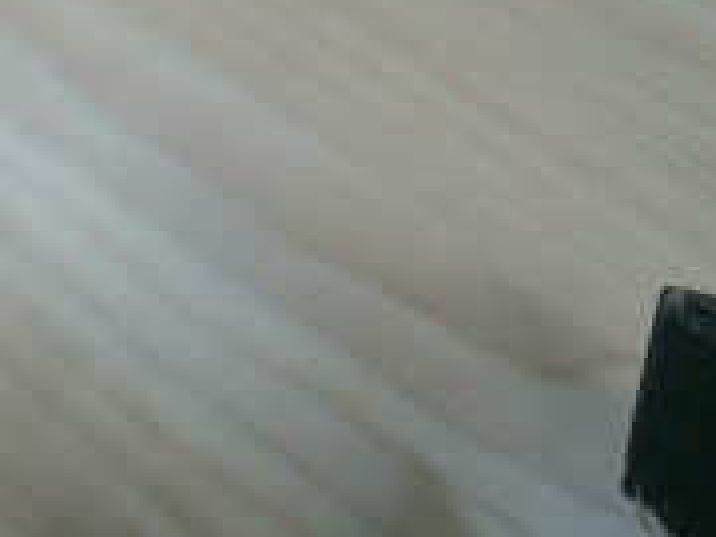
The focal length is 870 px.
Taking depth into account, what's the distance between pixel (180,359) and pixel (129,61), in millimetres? approximately 57 millimeters
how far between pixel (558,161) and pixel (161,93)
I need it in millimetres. approximately 70 millimeters
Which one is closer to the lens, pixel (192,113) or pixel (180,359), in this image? pixel (180,359)
